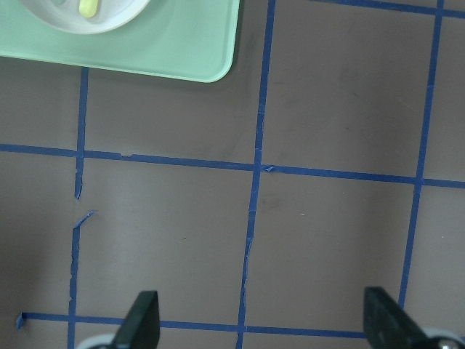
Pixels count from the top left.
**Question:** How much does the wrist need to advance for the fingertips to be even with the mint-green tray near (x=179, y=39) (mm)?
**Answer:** 311 mm.

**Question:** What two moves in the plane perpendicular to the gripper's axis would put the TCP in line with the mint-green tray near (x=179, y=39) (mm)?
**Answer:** 87 mm left and 208 mm up.

